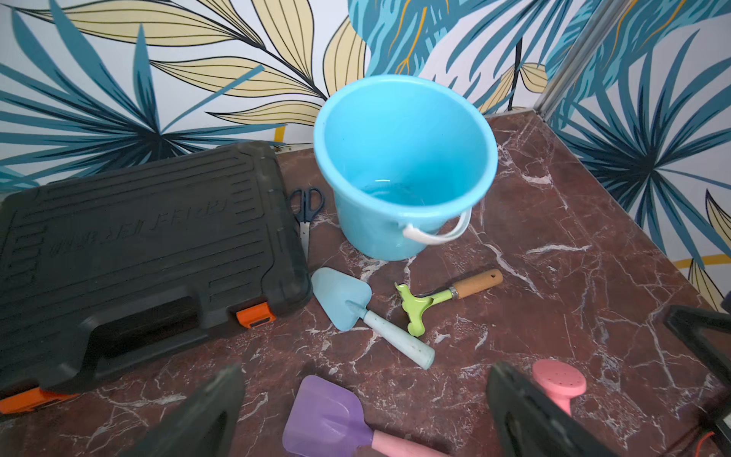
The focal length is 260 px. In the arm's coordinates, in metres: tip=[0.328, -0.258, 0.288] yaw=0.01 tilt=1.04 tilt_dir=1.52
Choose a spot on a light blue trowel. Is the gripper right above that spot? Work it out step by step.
Light blue trowel: pixel (347, 301)
Where the gripper would land: (342, 394)
Gap right in the picture ≈ 0.003 m
Gap up in the picture ≈ 0.108 m
Picture right, in the arm's axes = (cos(yaw), sin(yaw)) = (cos(0.01), sin(0.01)) = (1.000, 0.010)
Picture up, in the arm's axes = (-sin(yaw), cos(yaw)) = (-0.010, 1.000)
Move = gap right · picture right + gap up · picture up = 0.003 · (1.000, 0.010) + 0.108 · (-0.010, 1.000) = (0.002, 0.108) m
New position = tip + move = (0.328, -0.258) + (0.002, 0.108) = (0.330, -0.150) m
Distance to move = √(0.002² + 0.108²) = 0.108 m
Lined up (within 0.02 m)? 0.108 ≥ 0.02, so no
